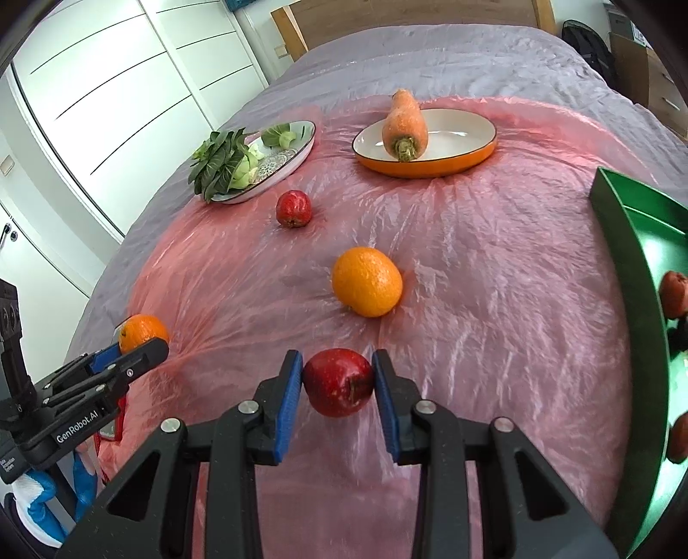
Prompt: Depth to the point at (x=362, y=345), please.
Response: 5.9 in

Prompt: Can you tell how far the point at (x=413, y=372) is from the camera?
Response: 5.1 in

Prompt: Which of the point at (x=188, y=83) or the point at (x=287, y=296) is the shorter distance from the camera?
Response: the point at (x=287, y=296)

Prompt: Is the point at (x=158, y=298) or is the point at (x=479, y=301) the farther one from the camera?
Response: the point at (x=158, y=298)

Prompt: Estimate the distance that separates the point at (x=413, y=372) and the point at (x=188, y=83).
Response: 56.5 in

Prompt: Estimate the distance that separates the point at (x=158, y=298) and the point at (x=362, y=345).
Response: 9.4 in

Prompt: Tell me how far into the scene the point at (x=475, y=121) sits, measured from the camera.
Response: 9.5 in

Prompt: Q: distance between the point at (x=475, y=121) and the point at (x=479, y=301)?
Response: 9.9 in

